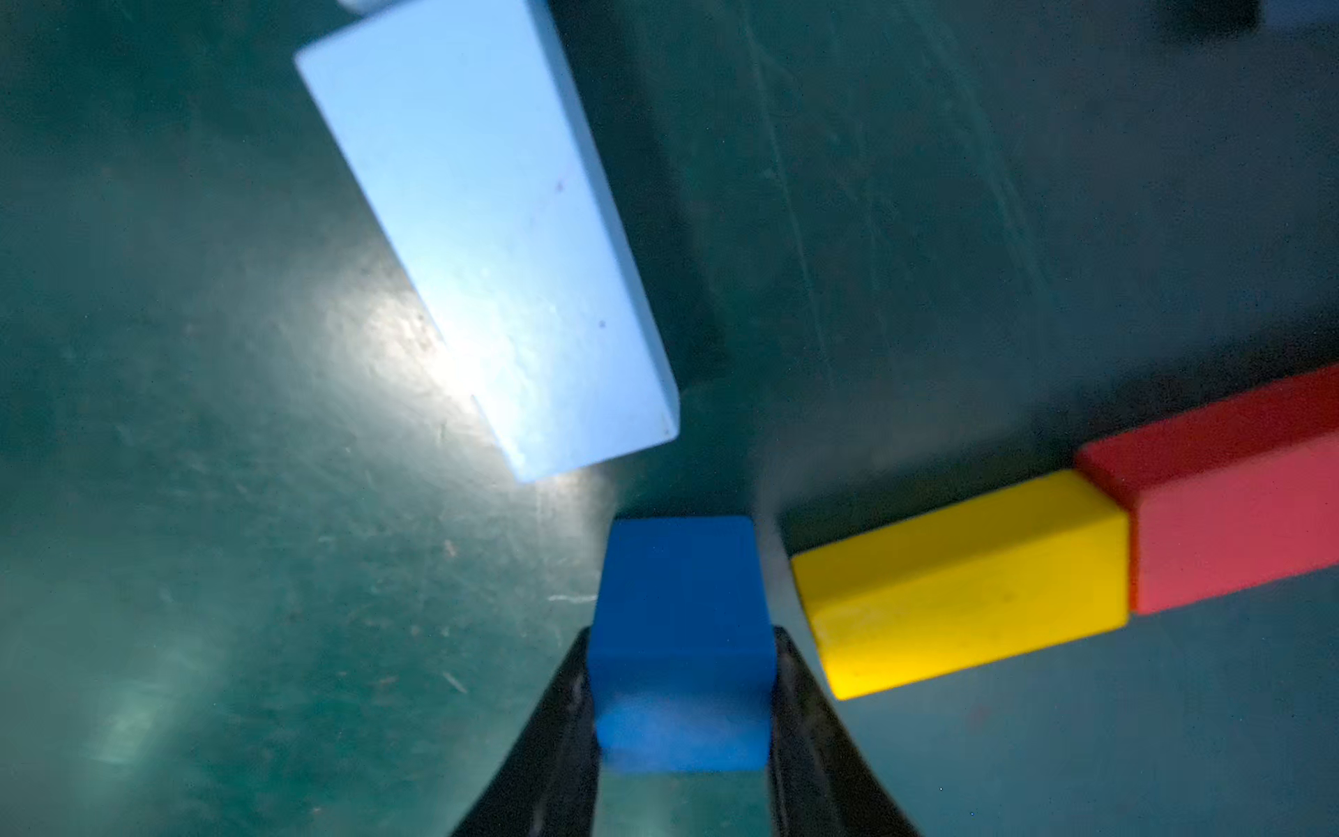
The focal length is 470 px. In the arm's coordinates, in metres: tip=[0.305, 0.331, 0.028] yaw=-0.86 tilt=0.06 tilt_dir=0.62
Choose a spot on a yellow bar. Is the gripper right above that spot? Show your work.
Yellow bar: at (965, 579)
Going straight down, the gripper lands at: (689, 680)
Error right in the picture: about 0.051 m
Error up in the picture: about 0.023 m
Picture right, in the arm's axes = (cos(yaw), sin(yaw)) = (cos(-0.86), sin(-0.86)) = (0.652, -0.758)
Picture up, in the arm's axes = (-sin(yaw), cos(yaw)) = (0.758, 0.652)
Move = error right * picture right + error up * picture up = 0.051 * (0.652, -0.758) + 0.023 * (0.758, 0.652) = (0.051, -0.024) m
New position = tip + move = (0.305, 0.331) + (0.051, -0.024) = (0.356, 0.307) m
Length of the move = sqrt(0.051^2 + (-0.024)^2) = 0.056 m
Lined up (within 0.02 m)? 0.056 >= 0.02, so no
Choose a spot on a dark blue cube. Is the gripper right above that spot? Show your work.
Dark blue cube: at (681, 593)
Going straight down, the gripper lands at: (689, 680)
Error right in the picture: about -0.001 m
Error up in the picture: about 0.023 m
Picture right, in the arm's axes = (cos(yaw), sin(yaw)) = (cos(-0.86), sin(-0.86)) = (0.652, -0.758)
Picture up, in the arm's axes = (-sin(yaw), cos(yaw)) = (0.758, 0.652)
Move = error right * picture right + error up * picture up = -0.001 * (0.652, -0.758) + 0.023 * (0.758, 0.652) = (0.017, 0.016) m
New position = tip + move = (0.305, 0.331) + (0.017, 0.016) = (0.322, 0.347) m
Length of the move = sqrt(0.017^2 + 0.016^2) = 0.023 m
Lined up (within 0.02 m)? 0.023 >= 0.02, so no
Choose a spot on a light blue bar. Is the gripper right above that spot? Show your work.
Light blue bar: at (493, 240)
Going straight down, the gripper lands at: (689, 680)
Error right in the picture: about -0.029 m
Error up in the picture: about 0.079 m
Picture right, in the arm's axes = (cos(yaw), sin(yaw)) = (cos(-0.86), sin(-0.86)) = (0.652, -0.758)
Picture up, in the arm's axes = (-sin(yaw), cos(yaw)) = (0.758, 0.652)
Move = error right * picture right + error up * picture up = -0.029 * (0.652, -0.758) + 0.079 * (0.758, 0.652) = (0.041, 0.073) m
New position = tip + move = (0.305, 0.331) + (0.041, 0.073) = (0.346, 0.404) m
Length of the move = sqrt(0.041^2 + 0.073^2) = 0.084 m
Lined up (within 0.02 m)? 0.084 >= 0.02, so no
